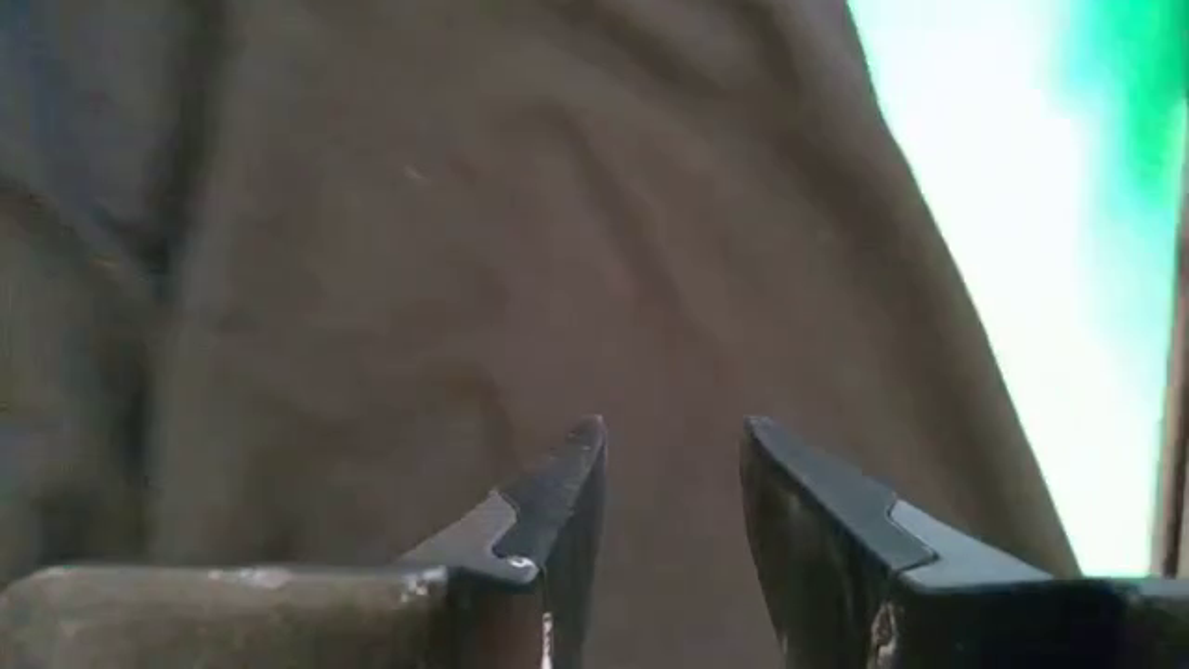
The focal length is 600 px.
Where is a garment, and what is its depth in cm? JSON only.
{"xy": [496, 220], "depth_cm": 16.5}
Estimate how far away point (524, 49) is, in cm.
16.3
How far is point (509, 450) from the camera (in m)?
0.163
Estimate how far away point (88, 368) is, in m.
0.151
